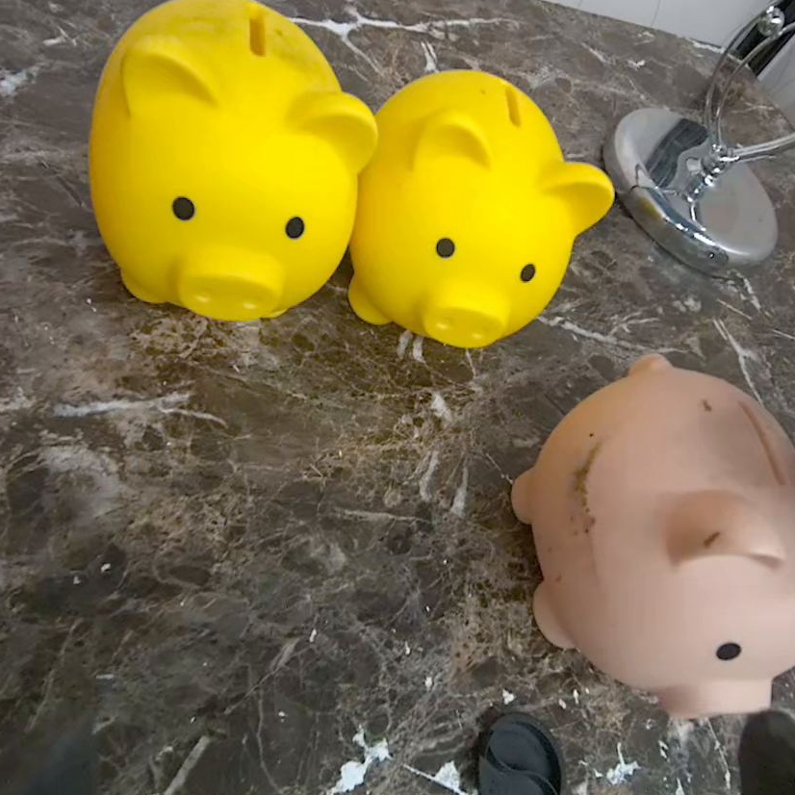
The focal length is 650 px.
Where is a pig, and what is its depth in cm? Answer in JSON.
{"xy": [474, 214], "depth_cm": 24.8}
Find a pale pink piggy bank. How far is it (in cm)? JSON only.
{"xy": [699, 555], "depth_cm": 19.4}
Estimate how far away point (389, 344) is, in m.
0.314
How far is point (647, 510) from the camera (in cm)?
21.3
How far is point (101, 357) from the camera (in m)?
0.254
